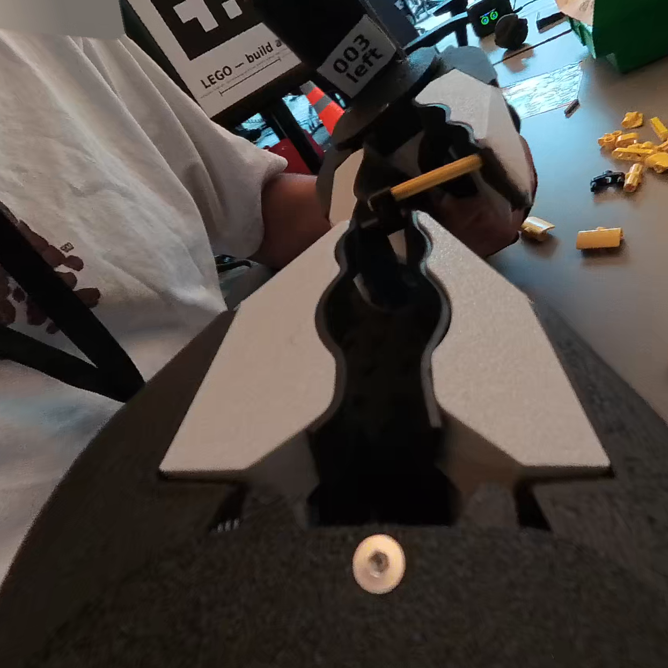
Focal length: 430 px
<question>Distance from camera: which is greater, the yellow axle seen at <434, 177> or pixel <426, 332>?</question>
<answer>pixel <426, 332></answer>
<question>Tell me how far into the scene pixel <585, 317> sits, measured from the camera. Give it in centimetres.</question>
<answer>21.5</answer>
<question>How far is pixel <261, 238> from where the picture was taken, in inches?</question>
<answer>18.0</answer>
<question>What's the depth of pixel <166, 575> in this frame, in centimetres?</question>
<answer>5.7</answer>
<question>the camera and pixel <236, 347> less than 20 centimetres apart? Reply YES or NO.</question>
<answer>YES</answer>
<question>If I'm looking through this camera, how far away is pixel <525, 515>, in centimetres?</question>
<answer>6.5</answer>
